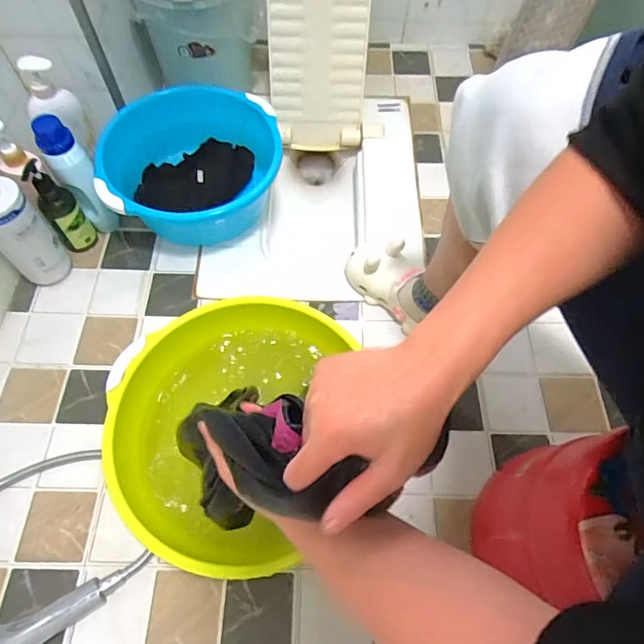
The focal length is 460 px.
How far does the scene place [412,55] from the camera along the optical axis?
124.7 cm

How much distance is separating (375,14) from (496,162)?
93.3 cm

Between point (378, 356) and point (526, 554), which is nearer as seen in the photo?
point (378, 356)

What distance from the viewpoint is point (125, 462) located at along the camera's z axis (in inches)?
23.11

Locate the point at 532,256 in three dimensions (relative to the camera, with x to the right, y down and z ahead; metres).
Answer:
(0.139, -0.043, 0.301)

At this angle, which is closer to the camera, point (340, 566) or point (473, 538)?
point (340, 566)

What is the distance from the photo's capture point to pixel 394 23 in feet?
3.839

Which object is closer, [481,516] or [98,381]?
[481,516]

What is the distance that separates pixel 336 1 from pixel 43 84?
0.594m

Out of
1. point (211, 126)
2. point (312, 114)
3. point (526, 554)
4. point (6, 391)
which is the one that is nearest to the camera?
point (526, 554)

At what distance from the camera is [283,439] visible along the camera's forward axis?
351 mm

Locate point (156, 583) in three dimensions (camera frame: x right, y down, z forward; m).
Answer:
(-0.227, 0.357, 0.625)

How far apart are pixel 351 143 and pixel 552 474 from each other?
2.797 ft

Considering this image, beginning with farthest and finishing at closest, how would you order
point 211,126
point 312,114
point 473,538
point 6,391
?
point 312,114 > point 211,126 > point 6,391 > point 473,538

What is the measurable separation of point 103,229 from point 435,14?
0.974 m

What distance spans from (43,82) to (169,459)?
2.264ft

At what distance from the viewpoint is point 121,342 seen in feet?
2.653

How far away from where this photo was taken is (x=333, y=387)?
0.299 metres

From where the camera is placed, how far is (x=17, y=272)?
840 millimetres

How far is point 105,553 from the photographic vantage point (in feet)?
2.138

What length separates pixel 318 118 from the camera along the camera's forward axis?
1.092 metres

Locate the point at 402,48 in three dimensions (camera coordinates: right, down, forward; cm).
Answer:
(21.6, -73.3, 122.9)

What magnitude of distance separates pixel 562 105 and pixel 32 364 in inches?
33.55
